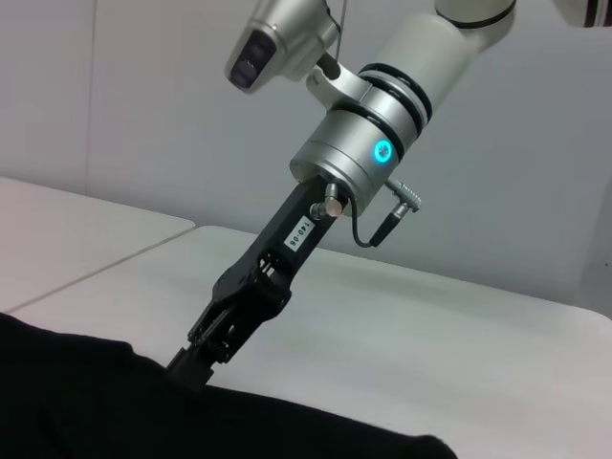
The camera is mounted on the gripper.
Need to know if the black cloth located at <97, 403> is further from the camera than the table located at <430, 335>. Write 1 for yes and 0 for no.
0

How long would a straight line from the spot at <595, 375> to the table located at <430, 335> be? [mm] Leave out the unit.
157

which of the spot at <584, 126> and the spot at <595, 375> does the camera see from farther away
spot at <584, 126>

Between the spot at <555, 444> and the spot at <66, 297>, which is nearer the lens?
spot at <555, 444>

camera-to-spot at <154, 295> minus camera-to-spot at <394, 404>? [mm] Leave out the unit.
137

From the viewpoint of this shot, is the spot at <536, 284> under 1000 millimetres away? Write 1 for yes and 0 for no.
1

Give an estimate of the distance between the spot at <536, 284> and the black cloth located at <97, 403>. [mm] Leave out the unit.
609

